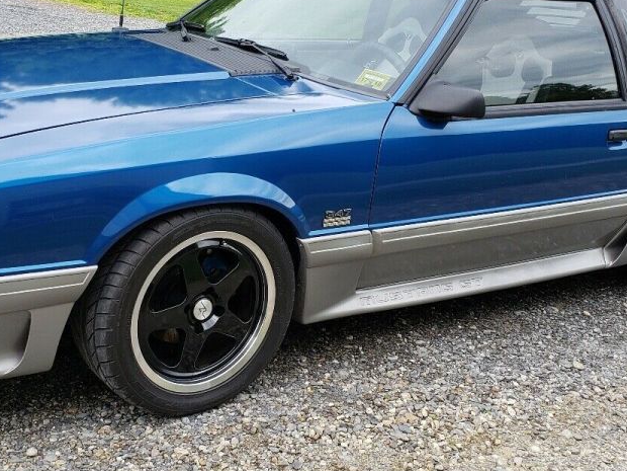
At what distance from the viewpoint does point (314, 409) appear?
327 centimetres

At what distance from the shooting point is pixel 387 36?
3.70 m

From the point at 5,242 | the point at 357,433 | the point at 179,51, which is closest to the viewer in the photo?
the point at 5,242

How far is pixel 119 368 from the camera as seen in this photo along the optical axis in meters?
2.89

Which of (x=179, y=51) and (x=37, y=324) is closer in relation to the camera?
(x=37, y=324)

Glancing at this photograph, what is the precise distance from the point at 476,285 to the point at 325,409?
0.88 m

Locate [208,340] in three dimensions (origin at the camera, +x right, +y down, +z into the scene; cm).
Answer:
(-35, 34, 313)

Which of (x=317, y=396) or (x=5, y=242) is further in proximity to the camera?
(x=317, y=396)

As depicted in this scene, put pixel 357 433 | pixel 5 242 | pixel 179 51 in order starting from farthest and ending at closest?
pixel 179 51, pixel 357 433, pixel 5 242

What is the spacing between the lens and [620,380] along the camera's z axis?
146 inches

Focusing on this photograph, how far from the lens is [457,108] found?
3.29m

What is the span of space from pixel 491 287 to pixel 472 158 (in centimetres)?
60

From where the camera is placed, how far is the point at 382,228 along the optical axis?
3347mm

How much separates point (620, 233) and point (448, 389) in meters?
1.30

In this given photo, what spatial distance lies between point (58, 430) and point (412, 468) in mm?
1107

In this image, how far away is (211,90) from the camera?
10.6 feet

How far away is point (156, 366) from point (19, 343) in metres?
0.45

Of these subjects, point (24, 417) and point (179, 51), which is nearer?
point (24, 417)

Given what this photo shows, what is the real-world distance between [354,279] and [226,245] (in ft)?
1.90

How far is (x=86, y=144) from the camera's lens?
2.74 metres

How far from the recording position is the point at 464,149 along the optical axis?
11.4 ft

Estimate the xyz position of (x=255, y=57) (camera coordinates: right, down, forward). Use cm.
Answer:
(-23, -71, 370)

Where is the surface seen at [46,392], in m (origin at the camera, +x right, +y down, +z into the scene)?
(-0.90, 0.52, 3.18)
